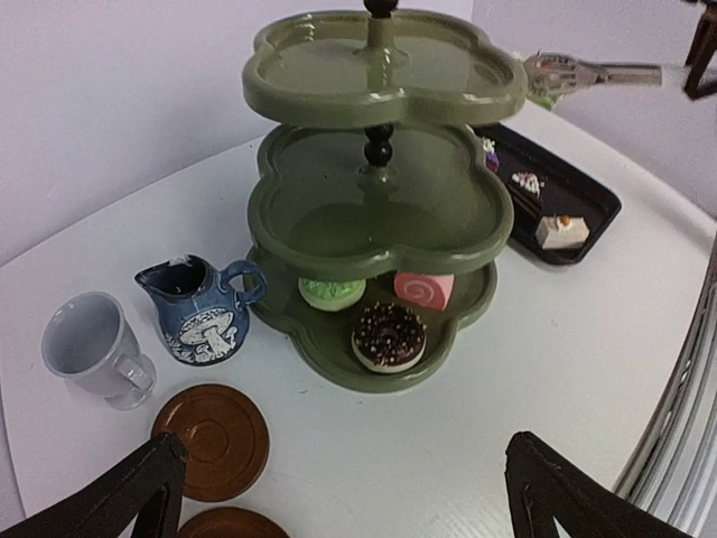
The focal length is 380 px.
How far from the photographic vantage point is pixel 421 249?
10.57 inches

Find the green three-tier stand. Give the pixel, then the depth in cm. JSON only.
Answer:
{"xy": [370, 214], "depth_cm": 29.7}

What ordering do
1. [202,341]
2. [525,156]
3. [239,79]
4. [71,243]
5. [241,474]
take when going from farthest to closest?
1. [525,156]
2. [239,79]
3. [71,243]
4. [202,341]
5. [241,474]

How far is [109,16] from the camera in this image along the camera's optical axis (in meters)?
0.370

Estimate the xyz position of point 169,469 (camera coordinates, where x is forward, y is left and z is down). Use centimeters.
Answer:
(8.3, 4.7, 5.5)

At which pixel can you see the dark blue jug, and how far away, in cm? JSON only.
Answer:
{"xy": [199, 315], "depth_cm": 31.5}

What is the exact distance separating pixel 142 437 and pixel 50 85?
1.527 ft

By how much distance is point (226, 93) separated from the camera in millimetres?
569

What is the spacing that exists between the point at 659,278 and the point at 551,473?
0.536 metres

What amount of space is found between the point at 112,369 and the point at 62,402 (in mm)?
141

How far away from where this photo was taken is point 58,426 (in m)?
0.289

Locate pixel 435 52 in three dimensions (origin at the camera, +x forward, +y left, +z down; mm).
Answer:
(250, -65, -157)

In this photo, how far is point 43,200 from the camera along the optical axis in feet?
1.484

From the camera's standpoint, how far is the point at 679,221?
508 mm

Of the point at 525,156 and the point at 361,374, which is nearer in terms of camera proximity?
the point at 361,374

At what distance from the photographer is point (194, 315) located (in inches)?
12.30

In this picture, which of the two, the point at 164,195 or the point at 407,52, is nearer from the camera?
the point at 407,52

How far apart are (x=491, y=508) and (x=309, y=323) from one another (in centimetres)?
24.4

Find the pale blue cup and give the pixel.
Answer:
[95, 349]

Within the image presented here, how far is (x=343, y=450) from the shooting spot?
11.77 inches
